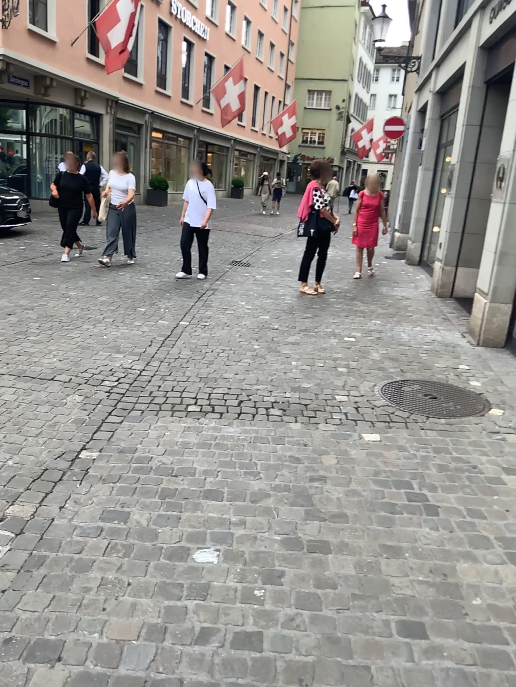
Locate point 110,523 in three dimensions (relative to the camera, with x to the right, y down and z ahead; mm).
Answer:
(-596, 762, 2316)

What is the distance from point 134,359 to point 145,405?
886mm

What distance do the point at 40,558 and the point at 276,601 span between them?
88 centimetres

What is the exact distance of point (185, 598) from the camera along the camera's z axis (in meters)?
1.92

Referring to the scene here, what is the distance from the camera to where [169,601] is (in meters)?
1.91

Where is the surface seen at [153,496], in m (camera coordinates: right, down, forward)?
(-0.46, 0.71, 2.52)

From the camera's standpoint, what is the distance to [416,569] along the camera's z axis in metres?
2.15

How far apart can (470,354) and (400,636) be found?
3.56 m

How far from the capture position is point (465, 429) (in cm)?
345

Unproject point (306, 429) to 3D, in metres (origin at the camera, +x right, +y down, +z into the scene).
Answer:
(0.29, 0.55, 3.33)

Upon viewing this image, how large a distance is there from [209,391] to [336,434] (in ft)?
3.11

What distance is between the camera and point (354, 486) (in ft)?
8.92

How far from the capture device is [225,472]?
2773mm

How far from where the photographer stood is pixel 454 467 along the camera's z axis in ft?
9.72

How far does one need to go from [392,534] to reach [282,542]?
1.54ft

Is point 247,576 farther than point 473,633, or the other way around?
point 247,576

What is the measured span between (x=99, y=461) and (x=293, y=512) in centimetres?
100

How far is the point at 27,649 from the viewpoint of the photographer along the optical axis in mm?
1658

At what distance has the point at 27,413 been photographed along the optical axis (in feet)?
10.7
